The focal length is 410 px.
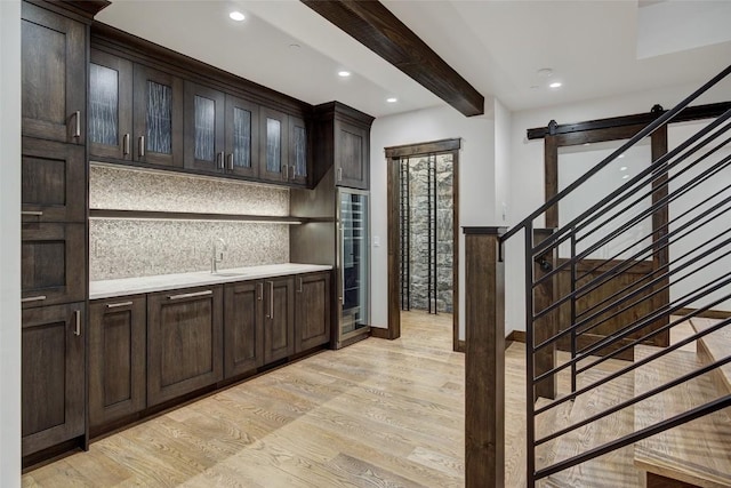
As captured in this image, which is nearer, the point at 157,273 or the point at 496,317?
the point at 496,317

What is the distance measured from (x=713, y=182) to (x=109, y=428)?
16.9 feet

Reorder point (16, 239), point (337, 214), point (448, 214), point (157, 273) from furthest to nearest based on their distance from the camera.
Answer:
1. point (448, 214)
2. point (337, 214)
3. point (157, 273)
4. point (16, 239)

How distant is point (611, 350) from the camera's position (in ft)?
13.9

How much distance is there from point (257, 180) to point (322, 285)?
1.23m

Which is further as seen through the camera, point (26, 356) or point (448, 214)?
point (448, 214)

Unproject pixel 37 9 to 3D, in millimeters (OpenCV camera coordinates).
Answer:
(-1725, -1230, 2168)

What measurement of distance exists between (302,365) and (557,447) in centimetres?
238

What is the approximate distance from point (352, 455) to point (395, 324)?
257 centimetres

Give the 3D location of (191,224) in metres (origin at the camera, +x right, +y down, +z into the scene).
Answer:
(-1.54, -0.17, 3.65)

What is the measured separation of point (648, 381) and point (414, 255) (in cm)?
475

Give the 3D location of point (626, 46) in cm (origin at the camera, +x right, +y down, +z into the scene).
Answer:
(190, -144, 301)

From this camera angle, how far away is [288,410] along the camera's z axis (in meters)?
2.90

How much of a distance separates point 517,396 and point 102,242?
10.9 ft

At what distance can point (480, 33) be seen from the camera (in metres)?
2.80

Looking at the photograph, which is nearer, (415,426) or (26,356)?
(26,356)

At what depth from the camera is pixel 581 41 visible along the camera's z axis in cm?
293

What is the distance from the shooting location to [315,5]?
211 centimetres

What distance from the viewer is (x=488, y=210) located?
416cm

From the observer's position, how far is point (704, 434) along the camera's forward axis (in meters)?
1.62

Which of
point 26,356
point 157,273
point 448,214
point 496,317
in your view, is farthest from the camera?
point 448,214

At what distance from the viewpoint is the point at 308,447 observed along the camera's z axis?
2418 millimetres

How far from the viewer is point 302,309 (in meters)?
3.98
